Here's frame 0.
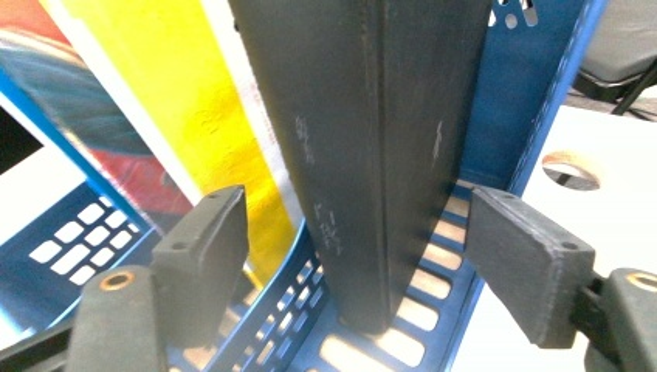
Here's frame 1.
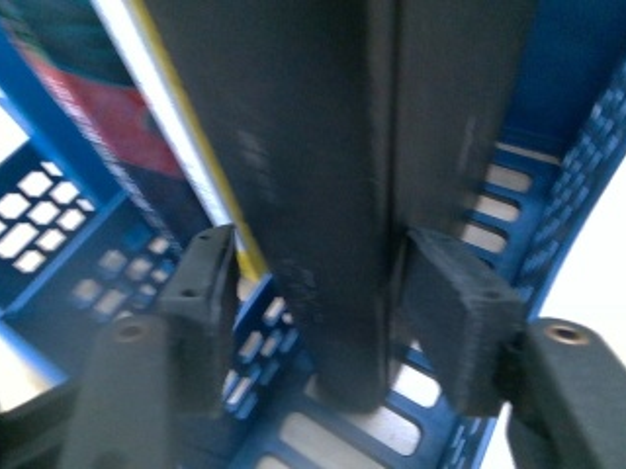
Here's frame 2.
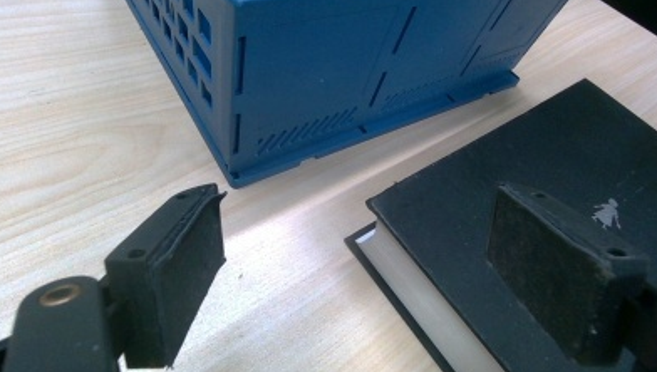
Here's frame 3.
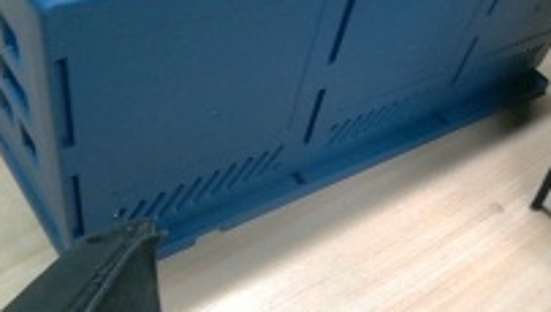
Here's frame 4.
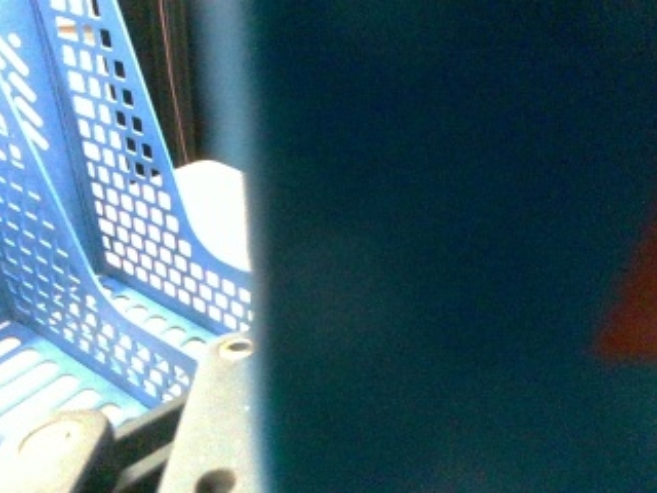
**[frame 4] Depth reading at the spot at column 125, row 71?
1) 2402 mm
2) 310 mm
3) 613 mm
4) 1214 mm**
2)

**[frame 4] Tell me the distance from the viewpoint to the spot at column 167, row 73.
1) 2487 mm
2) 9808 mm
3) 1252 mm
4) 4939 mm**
3)

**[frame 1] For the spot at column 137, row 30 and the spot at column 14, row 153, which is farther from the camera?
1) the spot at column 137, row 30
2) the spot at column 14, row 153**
2)

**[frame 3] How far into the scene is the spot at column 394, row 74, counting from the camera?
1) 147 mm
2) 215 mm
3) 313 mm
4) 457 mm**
2)

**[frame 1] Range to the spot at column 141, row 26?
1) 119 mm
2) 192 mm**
1)

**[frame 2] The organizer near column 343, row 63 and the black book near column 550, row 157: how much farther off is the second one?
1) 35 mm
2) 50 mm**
1)

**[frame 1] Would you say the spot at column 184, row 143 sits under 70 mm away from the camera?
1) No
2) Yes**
1)

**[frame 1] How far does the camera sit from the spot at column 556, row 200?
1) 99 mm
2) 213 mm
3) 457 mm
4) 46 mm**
2)

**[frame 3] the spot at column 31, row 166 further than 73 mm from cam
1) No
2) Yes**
2)

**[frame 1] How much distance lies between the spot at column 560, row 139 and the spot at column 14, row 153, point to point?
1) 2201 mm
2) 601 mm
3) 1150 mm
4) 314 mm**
4)

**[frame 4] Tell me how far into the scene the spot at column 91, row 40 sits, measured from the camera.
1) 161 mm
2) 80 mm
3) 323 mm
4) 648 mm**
3)

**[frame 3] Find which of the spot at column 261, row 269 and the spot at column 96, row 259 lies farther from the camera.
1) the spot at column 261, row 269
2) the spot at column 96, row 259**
1)

